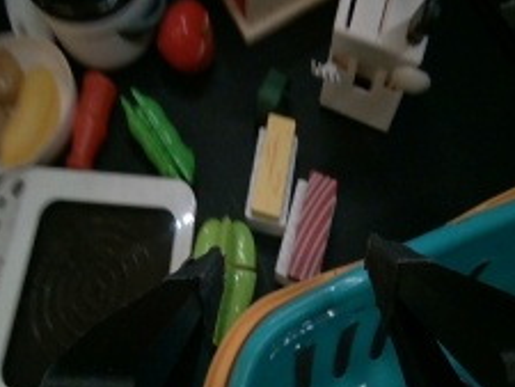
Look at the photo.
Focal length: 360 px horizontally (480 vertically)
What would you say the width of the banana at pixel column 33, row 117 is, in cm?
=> 3.8
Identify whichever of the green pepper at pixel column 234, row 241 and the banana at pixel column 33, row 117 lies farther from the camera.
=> banana
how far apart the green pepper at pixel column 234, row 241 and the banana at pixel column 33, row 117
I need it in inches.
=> 8.8
